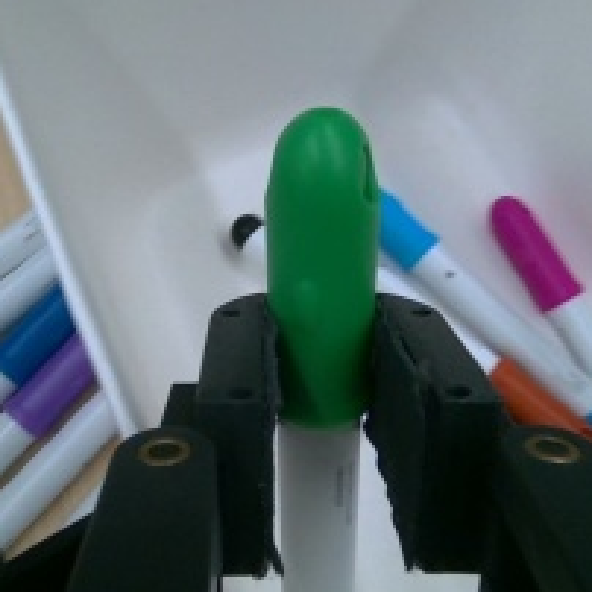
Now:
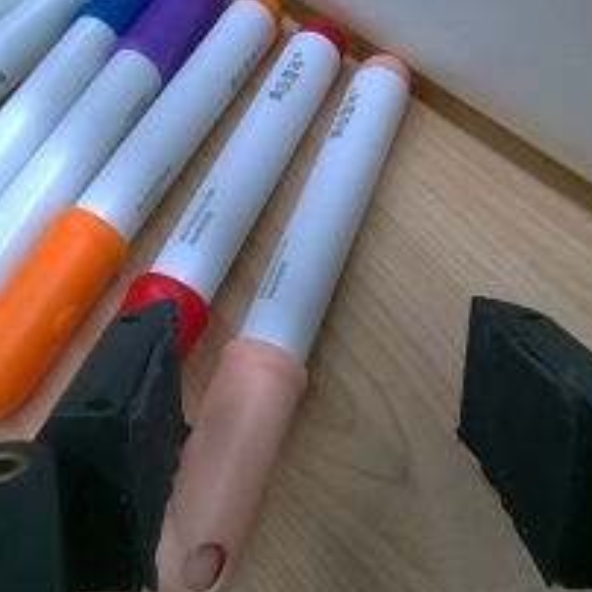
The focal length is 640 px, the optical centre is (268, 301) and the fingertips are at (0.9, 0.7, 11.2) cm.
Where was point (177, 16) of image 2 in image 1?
[59, 388]
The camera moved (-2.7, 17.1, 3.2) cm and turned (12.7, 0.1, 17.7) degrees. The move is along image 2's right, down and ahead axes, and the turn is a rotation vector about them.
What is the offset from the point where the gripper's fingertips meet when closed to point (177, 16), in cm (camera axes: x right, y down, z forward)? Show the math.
Same point in image 1: (59, 388)
Lens distortion: small
Without the rotation = (59, 388) rotated by (-12.7, -0.1, -17.7) degrees = (105, 603)
Parallax in y = 603 − 16 = 587 px
Pixels from centre = 603 − 301 = 302 px
Depth = (focal length × move down − pixels from centre × move ahead) ÷ parallax = (640 × 17.1 − 302 × 3.2) ÷ 587 = (10944 − 966.4) ÷ 587 = 9977.6 ÷ 587 = 17.0 cm
Right of the camera = (x − centre x) × depth ÷ focal length = (177 − 268) × 17.0 ÷ 640 = -2.4 cm
Down from the camera = (y − centre y) × depth ÷ focal length = (16 − 301) × 17.0 ÷ 640 = -7.6 cm
Offset = (right, down, depth) − fingertips = (-2.4, -7.6, 17.0) − (0.9, 0.7, 11.2) = (-3.3, -8.3, 5.8) cm
Between the fingers? no
